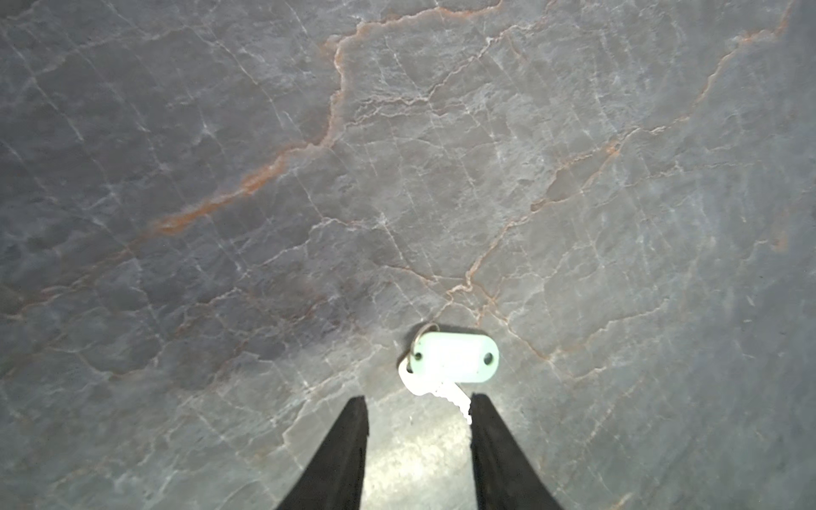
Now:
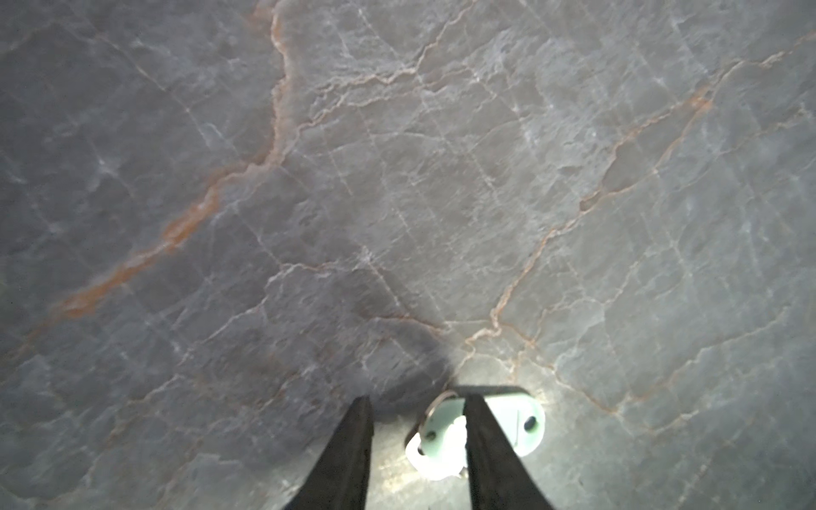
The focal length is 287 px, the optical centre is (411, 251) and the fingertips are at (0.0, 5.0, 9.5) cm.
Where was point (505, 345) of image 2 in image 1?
[474, 299]
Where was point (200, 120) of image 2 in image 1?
[278, 108]
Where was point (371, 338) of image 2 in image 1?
[380, 280]
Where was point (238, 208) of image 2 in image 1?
[297, 173]
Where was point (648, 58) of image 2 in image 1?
[579, 116]
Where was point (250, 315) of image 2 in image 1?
[296, 251]
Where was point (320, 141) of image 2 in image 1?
[359, 136]
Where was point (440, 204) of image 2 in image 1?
[437, 191]
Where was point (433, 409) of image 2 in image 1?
[419, 336]
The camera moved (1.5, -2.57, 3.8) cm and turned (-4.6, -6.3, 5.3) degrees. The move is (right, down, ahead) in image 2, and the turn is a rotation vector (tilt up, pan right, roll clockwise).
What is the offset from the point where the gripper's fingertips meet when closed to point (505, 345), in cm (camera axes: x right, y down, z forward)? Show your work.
In image 1: (474, 299)
Lens distortion: small
Without the rotation = (474, 299) rotated by (4.6, 6.3, -5.3) degrees = (510, 269)
Parallax in y = 269 − 345 = -76 px
Pixels from centre = 269 − 251 = 18 px
Depth = (focal length × move down − pixels from centre × move ahead) ÷ parallax = (287 × (-2.57) − 18 × 3.8) ÷ (-76) = (-737.59 − 68.4) ÷ (-76) = -805.99 ÷ (-76) = 10.6 cm
Right of the camera ≈ 3.5 cm
Down from the camera ≈ 3.2 cm
Offset = (right, down, depth) − fingertips = (3.5, 3.2, 10.6) − (0.0, 5.0, 9.5) = (3.5, -1.8, 1.1) cm
Between the fingers? no
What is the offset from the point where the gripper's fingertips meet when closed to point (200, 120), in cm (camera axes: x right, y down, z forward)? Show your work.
In image 1: (278, 108)
Lens distortion: small
Without the rotation = (278, 108) rotated by (4.6, 6.3, -5.3) degrees = (297, 97)
Parallax in x = 297 − 200 = 97 px
Pixels from centre = 297 − 411 = -114 px
Depth = (focal length × move right − pixels from centre × move ahead) ÷ parallax = (287 × 1.5 − (-114) × 3.8) ÷ 97 = (430.5 − (-433.2)) ÷ 97 = 863.7 ÷ 97 = 8.9 cm
Right of the camera ≈ -6.6 cm
Down from the camera ≈ -3.8 cm
Offset = (right, down, depth) − fingertips = (-6.6, -3.8, 8.9) − (0.0, 5.0, 9.5) = (-6.6, -8.8, -0.6) cm
Between the fingers? no
